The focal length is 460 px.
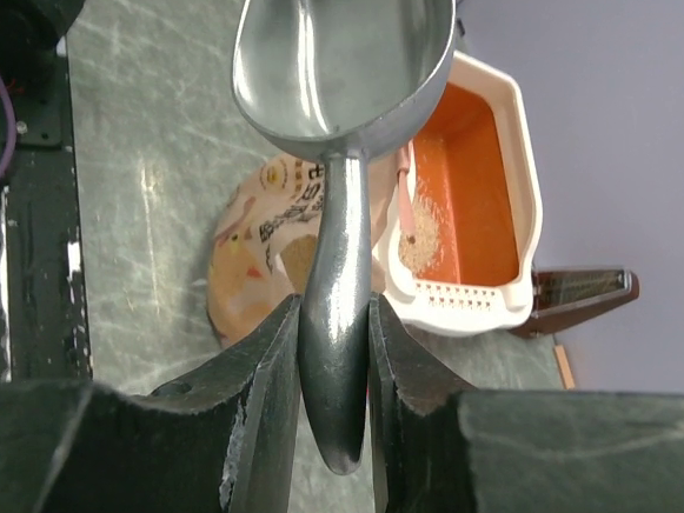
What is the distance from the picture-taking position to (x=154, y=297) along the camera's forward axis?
0.49 metres

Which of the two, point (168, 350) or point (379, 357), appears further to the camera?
point (168, 350)

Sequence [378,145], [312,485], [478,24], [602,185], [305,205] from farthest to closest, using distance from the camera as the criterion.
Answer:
[478,24] → [602,185] → [312,485] → [305,205] → [378,145]

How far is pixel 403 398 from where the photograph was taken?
0.07 meters

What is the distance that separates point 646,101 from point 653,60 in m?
0.06

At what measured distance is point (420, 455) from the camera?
0.05 meters

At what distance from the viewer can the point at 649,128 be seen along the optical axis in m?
0.68

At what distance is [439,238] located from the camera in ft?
2.39

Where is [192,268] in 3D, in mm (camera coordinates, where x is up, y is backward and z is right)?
(-14, -524, -168)

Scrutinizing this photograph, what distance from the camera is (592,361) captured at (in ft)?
2.58

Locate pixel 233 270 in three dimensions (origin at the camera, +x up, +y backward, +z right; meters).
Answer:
(-0.012, -0.433, -0.101)

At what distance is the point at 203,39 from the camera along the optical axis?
24.28 inches

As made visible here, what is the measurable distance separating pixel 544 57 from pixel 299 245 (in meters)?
0.71

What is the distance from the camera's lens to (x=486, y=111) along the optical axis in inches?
28.30

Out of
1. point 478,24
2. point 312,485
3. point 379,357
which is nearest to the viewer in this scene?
point 379,357

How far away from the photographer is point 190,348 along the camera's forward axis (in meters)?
0.50

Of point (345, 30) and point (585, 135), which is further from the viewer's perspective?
point (585, 135)

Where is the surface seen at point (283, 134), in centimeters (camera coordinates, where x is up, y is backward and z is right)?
(4.0, -15.1, -1.9)

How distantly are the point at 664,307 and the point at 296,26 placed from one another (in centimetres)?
73.0

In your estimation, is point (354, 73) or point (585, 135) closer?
point (354, 73)

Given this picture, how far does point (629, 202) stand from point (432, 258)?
1.078 feet

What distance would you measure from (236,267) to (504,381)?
496 mm

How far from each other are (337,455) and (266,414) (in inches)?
1.87
